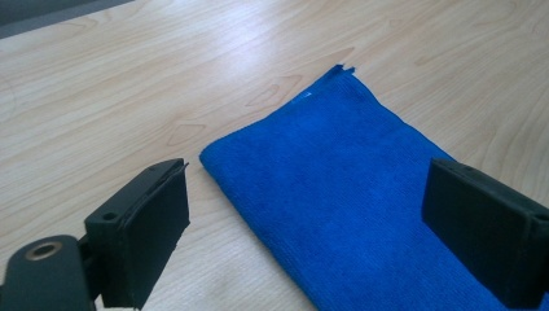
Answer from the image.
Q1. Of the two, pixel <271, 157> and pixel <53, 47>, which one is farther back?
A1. pixel <53, 47>

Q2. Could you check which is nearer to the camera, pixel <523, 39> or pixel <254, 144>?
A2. pixel <254, 144>

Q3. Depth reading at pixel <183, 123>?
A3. 21.5 cm

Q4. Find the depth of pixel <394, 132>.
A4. 22.3 cm

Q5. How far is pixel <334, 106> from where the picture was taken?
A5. 23.4 cm

